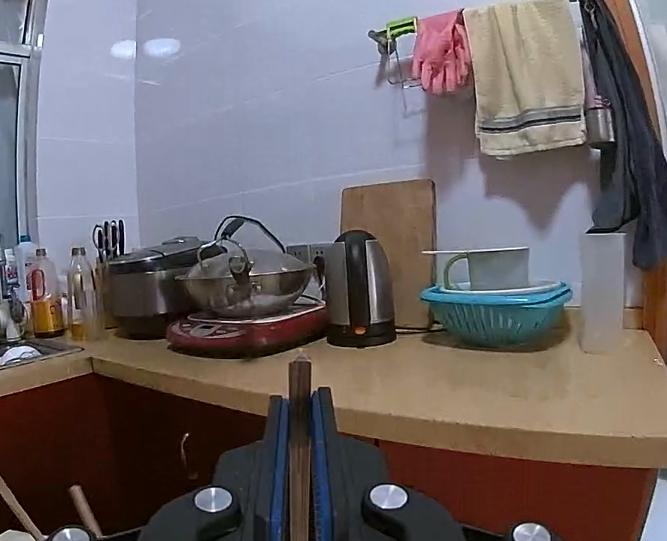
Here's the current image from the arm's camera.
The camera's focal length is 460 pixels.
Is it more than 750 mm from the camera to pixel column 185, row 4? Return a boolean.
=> True
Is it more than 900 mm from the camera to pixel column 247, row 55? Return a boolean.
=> True
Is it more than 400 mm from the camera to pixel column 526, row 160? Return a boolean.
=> True
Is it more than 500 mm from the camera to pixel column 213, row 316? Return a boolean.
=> True
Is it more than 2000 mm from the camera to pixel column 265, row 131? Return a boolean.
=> False
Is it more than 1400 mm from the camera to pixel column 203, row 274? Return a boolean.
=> False
